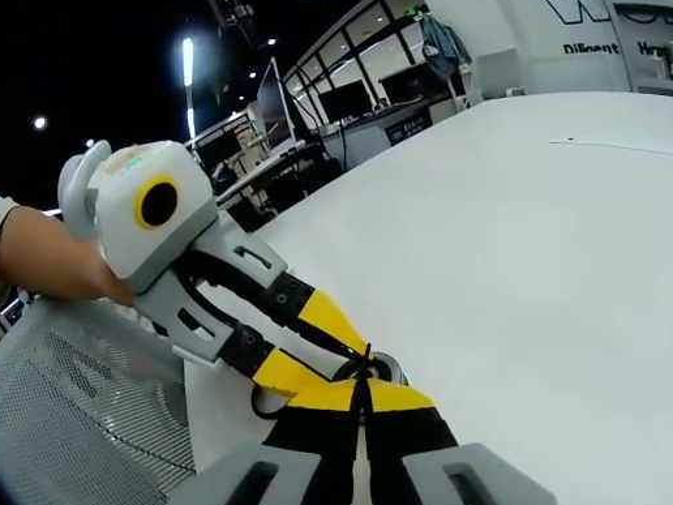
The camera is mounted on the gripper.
The spot at column 176, row 106 sits deeper in the scene than the spot at column 391, row 266, by 121 inches.
Seen from the camera, the spot at column 506, row 69 lies at a depth of 59 inches.
The spot at column 463, row 274 is at a depth of 8 inches.
